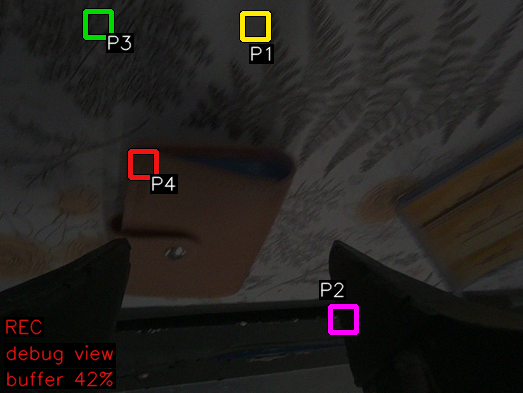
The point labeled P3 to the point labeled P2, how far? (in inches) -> ~5.1 inches
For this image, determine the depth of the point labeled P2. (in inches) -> ~5.0 inches
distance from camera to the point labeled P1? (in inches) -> ~5.0 inches
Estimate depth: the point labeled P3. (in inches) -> ~4.4 inches
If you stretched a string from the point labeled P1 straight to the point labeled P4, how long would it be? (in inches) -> ~2.6 inches
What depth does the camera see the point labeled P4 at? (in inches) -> ~5.4 inches
